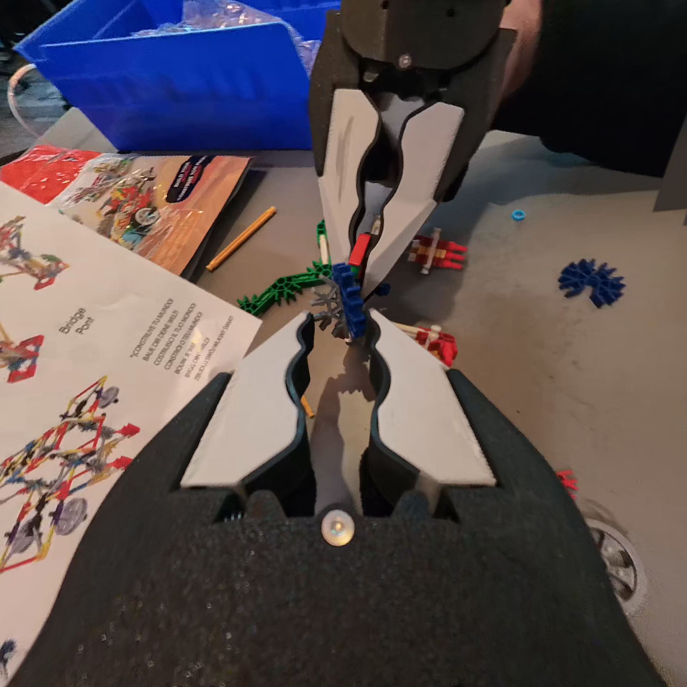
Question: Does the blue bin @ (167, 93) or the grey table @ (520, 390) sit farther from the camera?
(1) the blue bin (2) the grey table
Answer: (1)

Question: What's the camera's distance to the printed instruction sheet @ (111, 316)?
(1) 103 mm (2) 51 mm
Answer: (1)

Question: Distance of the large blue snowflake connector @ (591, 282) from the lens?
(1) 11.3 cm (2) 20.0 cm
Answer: (2)

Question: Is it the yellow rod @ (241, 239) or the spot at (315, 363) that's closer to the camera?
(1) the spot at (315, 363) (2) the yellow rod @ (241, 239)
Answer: (1)

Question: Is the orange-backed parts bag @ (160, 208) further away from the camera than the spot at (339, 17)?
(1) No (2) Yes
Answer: (2)

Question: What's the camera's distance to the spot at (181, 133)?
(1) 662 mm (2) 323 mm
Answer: (2)

